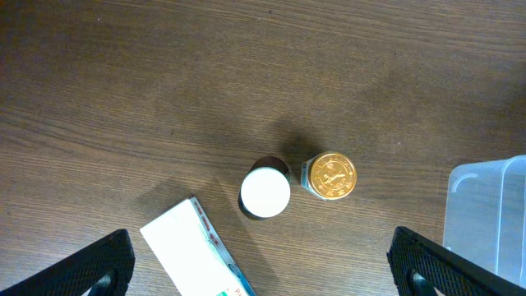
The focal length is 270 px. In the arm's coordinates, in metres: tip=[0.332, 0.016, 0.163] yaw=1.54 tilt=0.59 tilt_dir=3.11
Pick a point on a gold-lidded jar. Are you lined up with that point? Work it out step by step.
Gold-lidded jar: at (329, 176)
Spot straight below the gripper: (262, 218)
Offset right in the image ≈ 0.055 m
Offset up in the image ≈ 0.028 m
Image right, in the arm's axes = (cos(yaw), sin(yaw)) = (cos(1.54), sin(1.54)) = (0.031, 1.000)
Image up, in the arm's axes = (-sin(yaw), cos(yaw)) = (-1.000, 0.031)
Move = offset right · image right + offset up · image up = 0.055 · (0.031, 1.000) + 0.028 · (-1.000, 0.031) = (-0.026, 0.056) m
Goal = tip + move = (0.332, 0.016) + (-0.026, 0.056) = (0.306, 0.072) m
Distance to move = √((-0.026)² + 0.056²) = 0.062 m
Lined up (within 0.02 m)? 0.062 ≥ 0.02, so no
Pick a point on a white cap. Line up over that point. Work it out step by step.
White cap: at (265, 187)
Spot straight below the gripper: (262, 218)
Offset right in the image ≈ 0.002 m
Offset up in the image ≈ 0.019 m
Image right, in the arm's axes = (cos(yaw), sin(yaw)) = (cos(1.54), sin(1.54)) = (0.031, 1.000)
Image up, in the arm's axes = (-sin(yaw), cos(yaw)) = (-1.000, 0.031)
Move = offset right · image right + offset up · image up = 0.002 · (0.031, 1.000) + 0.019 · (-1.000, 0.031) = (-0.019, 0.003) m
Goal = tip + move = (0.332, 0.016) + (-0.019, 0.003) = (0.313, 0.019) m
Distance to move = √((-0.019)² + 0.003²) = 0.019 m
Already lined up (within 0.02 m)? 0.019 < 0.02, so yes
